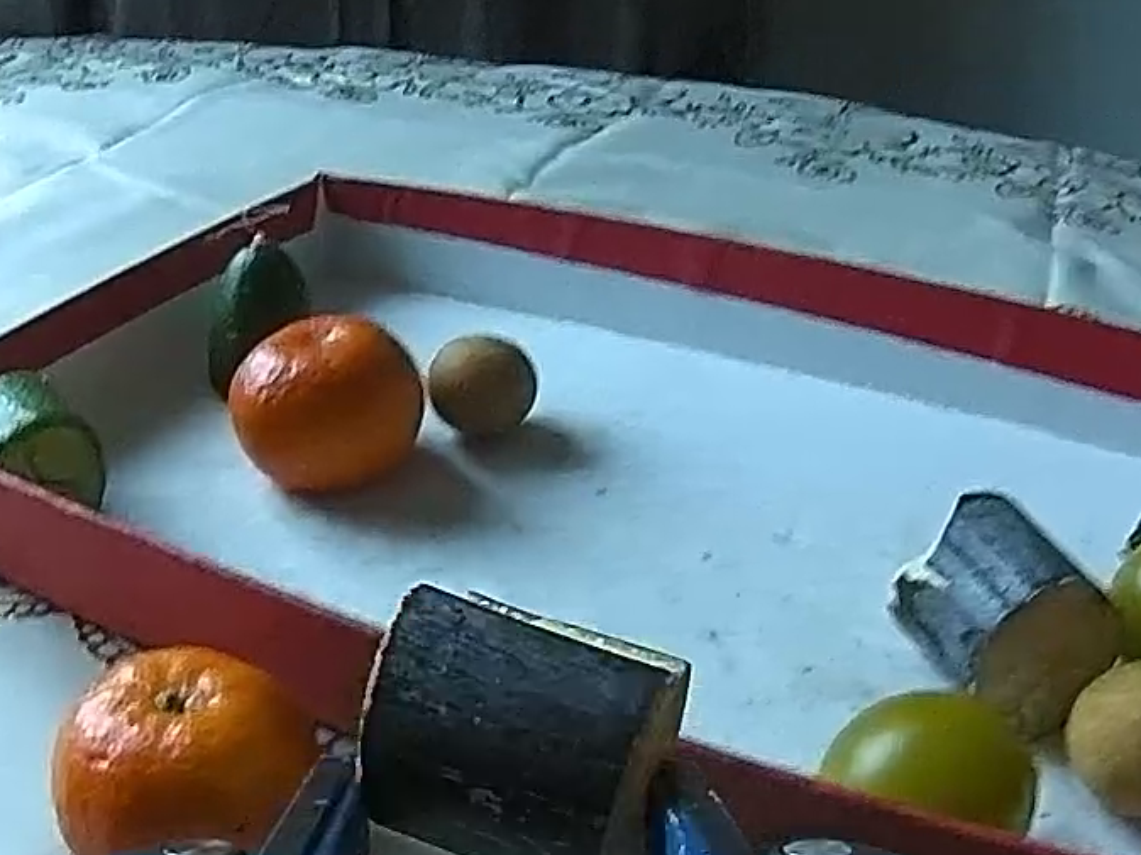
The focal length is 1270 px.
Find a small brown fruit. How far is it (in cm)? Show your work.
Location: (479, 386)
Endpoints: (443, 345), (522, 424)
Size in the image = sqrt((522 - 443)^2 + (424 - 345)^2) = 112 px
Physical size: about 2.8 cm
Depth = focal length * physical size / size in the image = 1270 * 2.8 / 112 = 31.8 cm
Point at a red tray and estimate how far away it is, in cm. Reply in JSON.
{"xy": [214, 593], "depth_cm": 22.2}
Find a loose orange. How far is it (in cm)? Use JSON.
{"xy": [180, 754], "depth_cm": 18.4}
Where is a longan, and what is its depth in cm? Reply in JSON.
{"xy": [1140, 737], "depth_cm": 19.7}
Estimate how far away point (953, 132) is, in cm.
59.1
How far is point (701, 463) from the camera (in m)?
0.313
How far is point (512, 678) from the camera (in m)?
0.135
